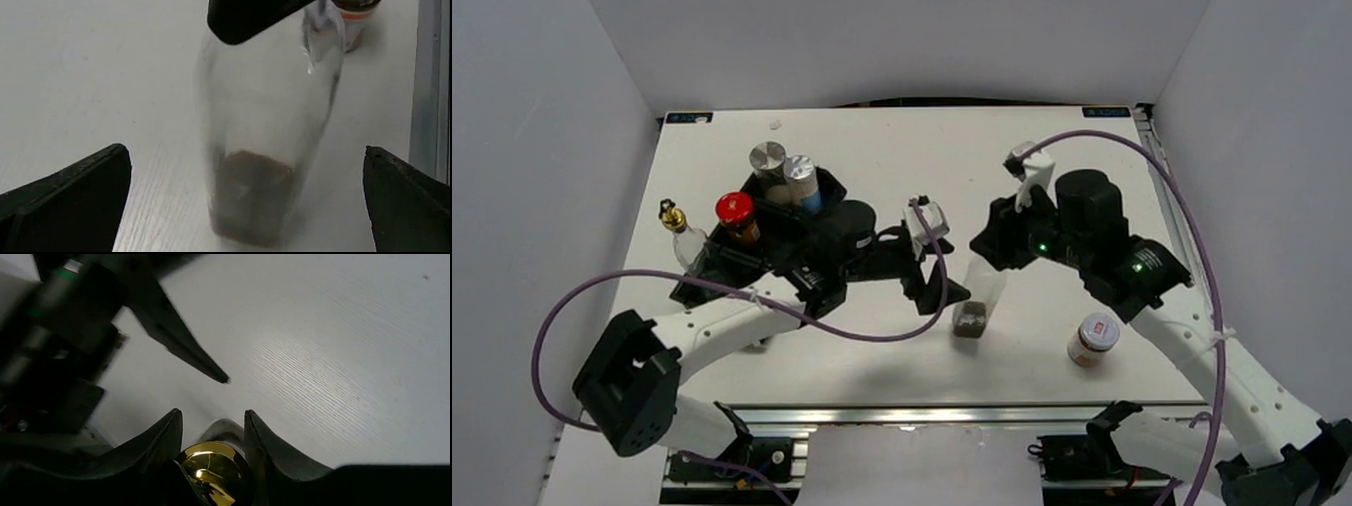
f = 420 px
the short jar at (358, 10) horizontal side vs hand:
Right
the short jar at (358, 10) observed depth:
14 in
